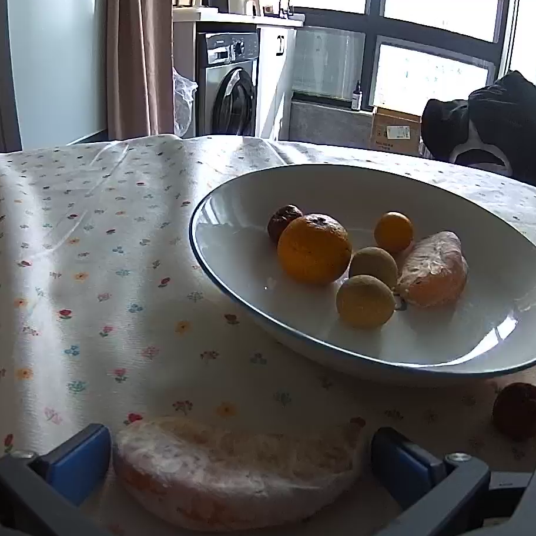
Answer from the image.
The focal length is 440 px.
Which of the orange at (x=312, y=244) or the peeled segment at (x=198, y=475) would a ball rolled straight from the camera at constant speed take longer to hit, if aimed at each in turn?
Options: the peeled segment | the orange
Answer: the orange
In image pixels, stepping by dx = x of the peeled segment minus x of the orange at (x=312, y=244) moves you which way, left or right?
Options: right | left
Answer: left
If every pixel's x is replaced by image width minus x, does the peeled segment then sit to the left or right of the orange at (x=312, y=244)?
Options: right | left
Answer: right
Suppose both were swapped for identical balls at the same spots. Which ball would appear larger, the orange at (x=312, y=244) or the peeled segment?
Options: the orange | the peeled segment
Answer: the peeled segment
Turn the image a quarter turn anticlockwise: which of the peeled segment or the orange at (x=312, y=244) is then nearer the left-hand edge?
Options: the orange | the peeled segment
Answer: the orange
